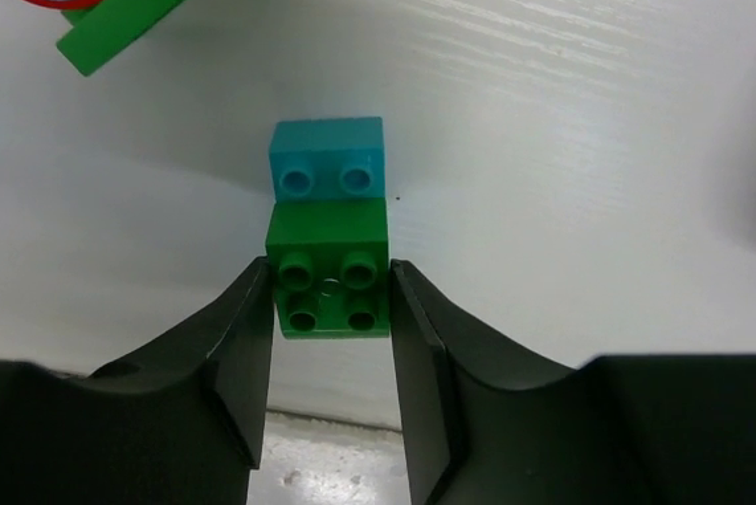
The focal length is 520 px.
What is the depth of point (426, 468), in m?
0.088
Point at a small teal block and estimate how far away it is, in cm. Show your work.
Pixel: (330, 159)
Edge pixels: (270, 162), (383, 157)
Span in pixels = √((383 − 270)² + (162 − 157)²) = 113 px
Physical span ≈ 3.0 cm
Depth = focal length × physical span / span in pixels = 520 × 3.0 / 113 = 13.8 cm
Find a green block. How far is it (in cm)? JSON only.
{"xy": [327, 247], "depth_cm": 13.2}
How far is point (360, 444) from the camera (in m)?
0.235
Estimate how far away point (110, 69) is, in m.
0.149
